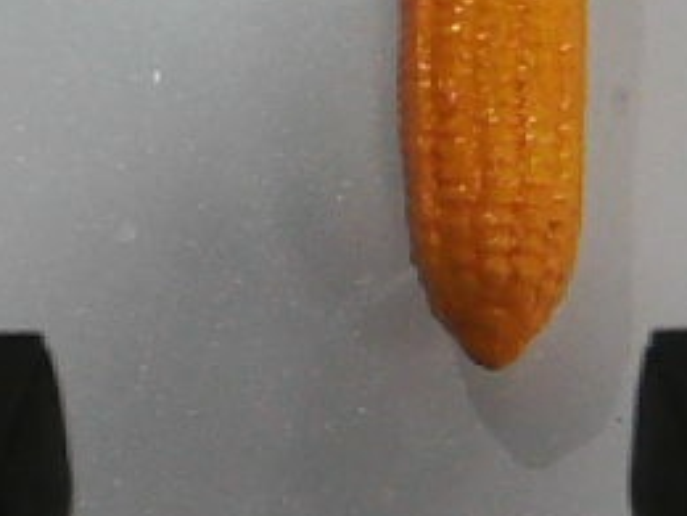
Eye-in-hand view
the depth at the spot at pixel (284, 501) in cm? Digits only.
29.6
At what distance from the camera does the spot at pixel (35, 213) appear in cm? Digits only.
32.1
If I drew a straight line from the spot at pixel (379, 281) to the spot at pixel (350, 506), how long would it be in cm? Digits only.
5.0
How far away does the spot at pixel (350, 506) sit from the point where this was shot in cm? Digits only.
29.4
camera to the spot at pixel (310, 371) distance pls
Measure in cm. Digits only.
30.3
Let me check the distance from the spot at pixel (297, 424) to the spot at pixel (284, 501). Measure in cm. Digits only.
1.7
